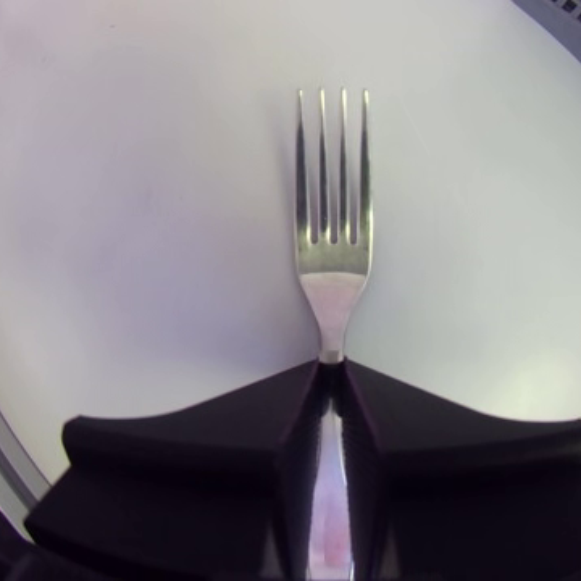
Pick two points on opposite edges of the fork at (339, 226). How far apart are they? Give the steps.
Actual size ≈ 2.3 cm
Endpoints: (296, 226), (372, 226)
Apparent size = 372 - 296 = 76 px
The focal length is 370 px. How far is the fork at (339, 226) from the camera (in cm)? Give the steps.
Distance = focal length * actual size / apparent size = 370 * 2.3 / 76 = 11.2 cm
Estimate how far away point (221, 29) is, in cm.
11.5
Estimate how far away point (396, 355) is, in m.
0.117
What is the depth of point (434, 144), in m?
0.114
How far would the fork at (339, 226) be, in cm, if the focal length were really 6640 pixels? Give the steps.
Distance = focal length * actual size / apparent size = 6640 * 2.3 / 76 = 200.9 cm
